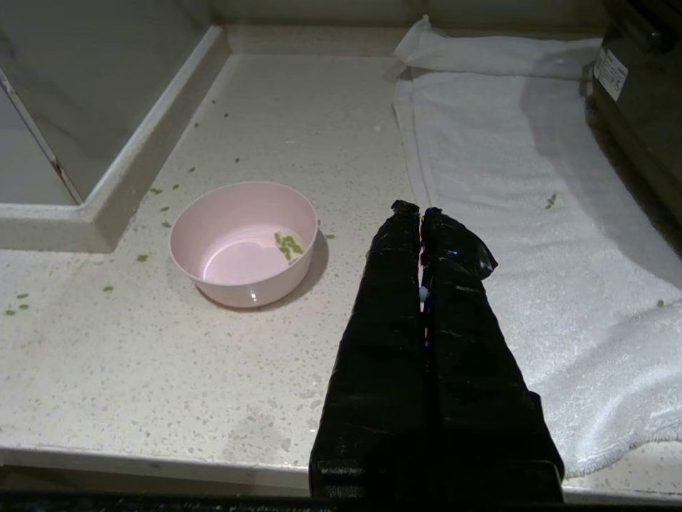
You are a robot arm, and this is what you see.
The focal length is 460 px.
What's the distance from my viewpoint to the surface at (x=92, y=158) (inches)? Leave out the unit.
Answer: 16.7
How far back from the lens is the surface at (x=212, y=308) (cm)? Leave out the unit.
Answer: 38.4
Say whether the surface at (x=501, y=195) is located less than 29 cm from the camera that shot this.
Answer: No
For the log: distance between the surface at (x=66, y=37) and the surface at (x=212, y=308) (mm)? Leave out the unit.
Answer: 247
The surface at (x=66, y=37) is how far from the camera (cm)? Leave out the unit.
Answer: 39.0
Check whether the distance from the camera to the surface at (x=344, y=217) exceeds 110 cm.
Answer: No
